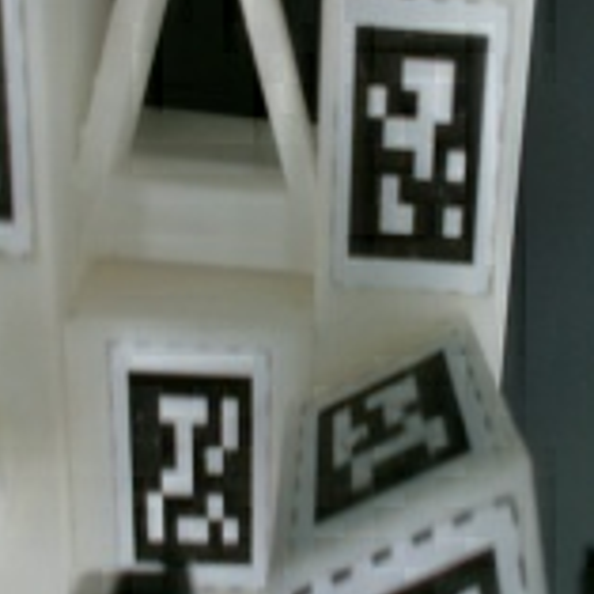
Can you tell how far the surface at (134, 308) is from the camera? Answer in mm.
100 millimetres.

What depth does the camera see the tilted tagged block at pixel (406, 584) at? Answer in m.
Roughly 0.070 metres from the viewpoint.

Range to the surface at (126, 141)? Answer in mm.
Approximately 107 millimetres.

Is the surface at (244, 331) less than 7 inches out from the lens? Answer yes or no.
Yes

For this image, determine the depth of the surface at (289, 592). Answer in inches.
I'd say 2.8 inches.

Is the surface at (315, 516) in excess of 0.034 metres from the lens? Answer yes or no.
Yes

